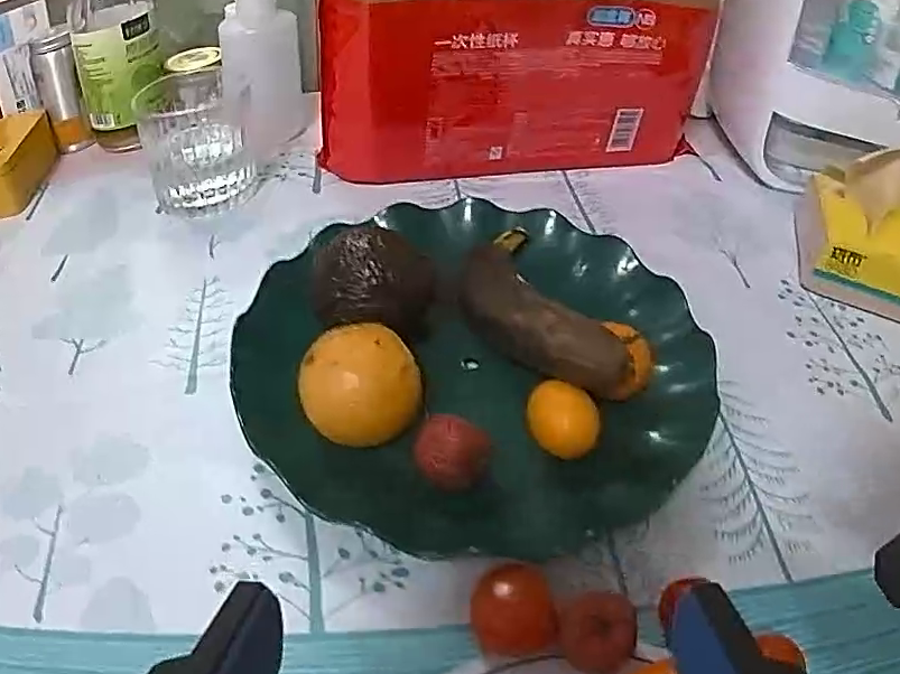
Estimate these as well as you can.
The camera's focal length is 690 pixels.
- distance the dark avocado at pixel <370, 274> and the red tomato at pixel <513, 618>
In centimeters, please.
- Approximately 16.9 cm.
- The red tomato at pixel <513, 618>: how wide (centimeters)?
- 3.1 cm wide.
- Please tell me the depth of the red tomato at pixel <513, 618> as seen from the camera. In centimeters, please.
- 24.2 cm from the camera.
- Does the small yellow fruit at pixel <358, 375> surpass 8 cm in width? Reply YES or NO.
- NO
